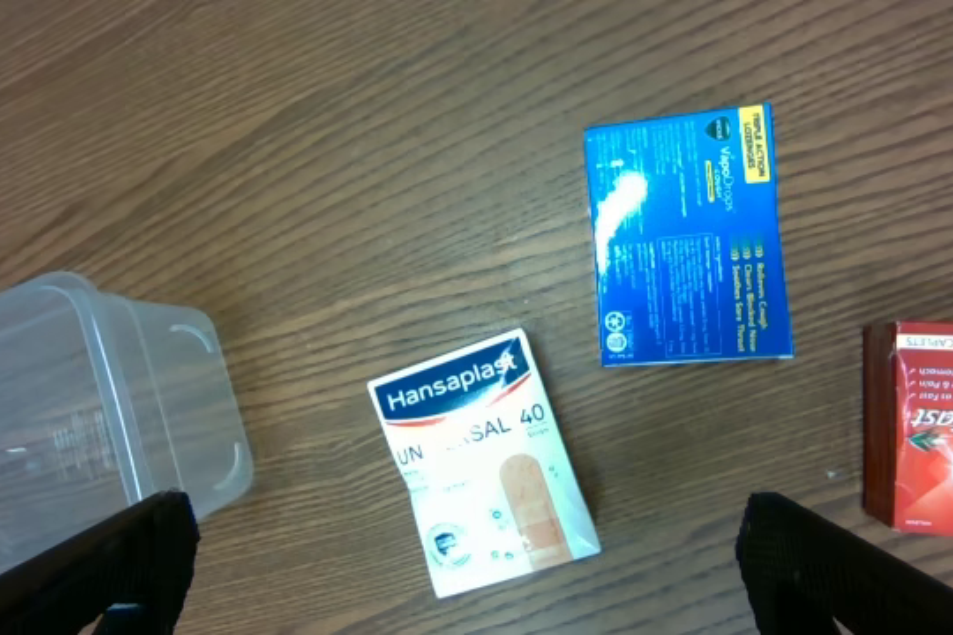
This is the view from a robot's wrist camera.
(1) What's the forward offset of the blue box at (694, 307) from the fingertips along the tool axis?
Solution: Roughly 162 millimetres.
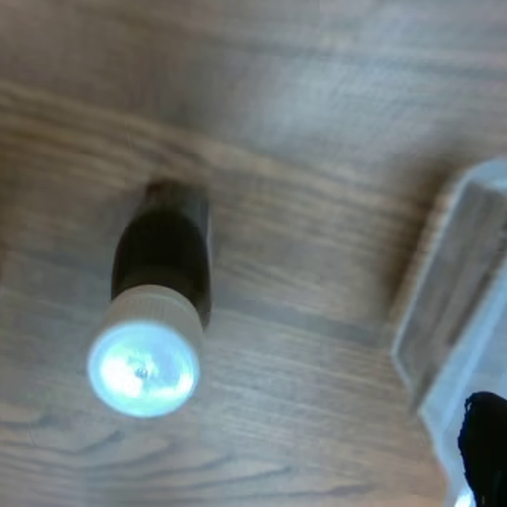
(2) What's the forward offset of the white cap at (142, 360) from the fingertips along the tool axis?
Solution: Roughly 25 millimetres.
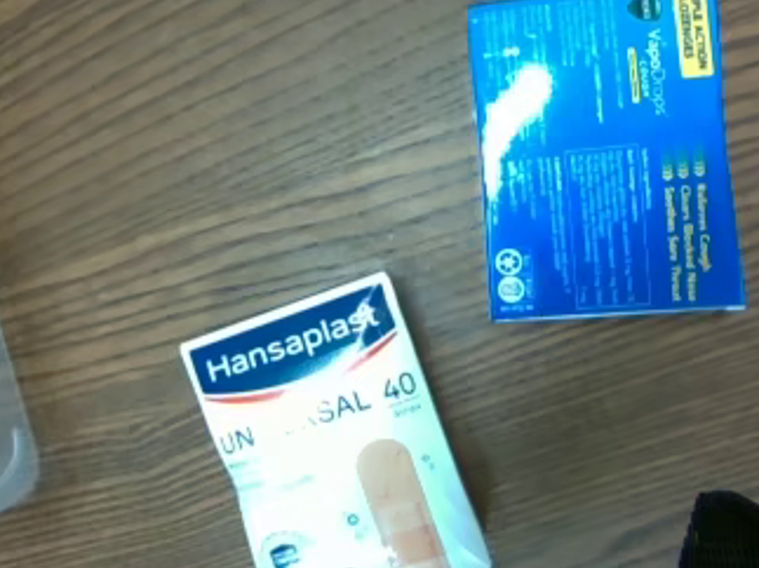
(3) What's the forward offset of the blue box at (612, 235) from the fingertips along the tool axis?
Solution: Roughly 164 millimetres.
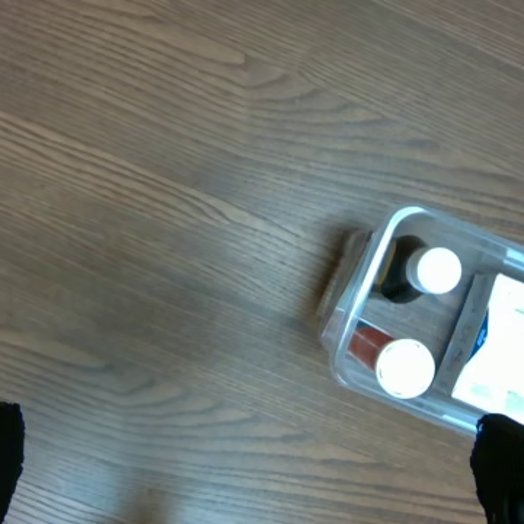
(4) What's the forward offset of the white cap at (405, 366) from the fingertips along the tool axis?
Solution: Roughly 147 millimetres.
